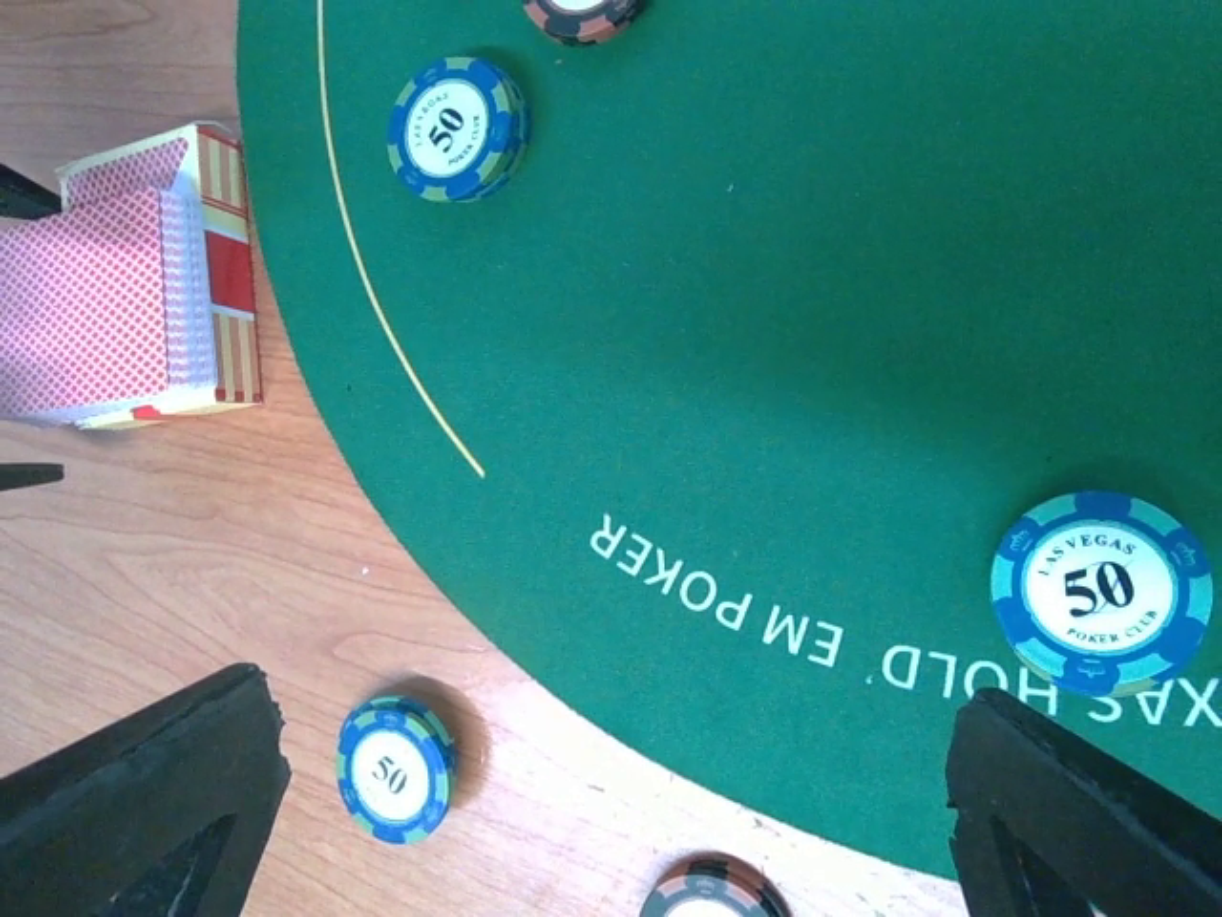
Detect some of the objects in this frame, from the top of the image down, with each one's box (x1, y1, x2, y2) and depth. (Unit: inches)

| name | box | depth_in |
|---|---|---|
| green poker mat | [239, 0, 1222, 875] | 7.7 |
| blue poker chip | [388, 57, 519, 203] | 8.2 |
| blue poker chip | [991, 491, 1212, 697] | 6.0 |
| blue poker chip | [336, 697, 456, 844] | 8.6 |

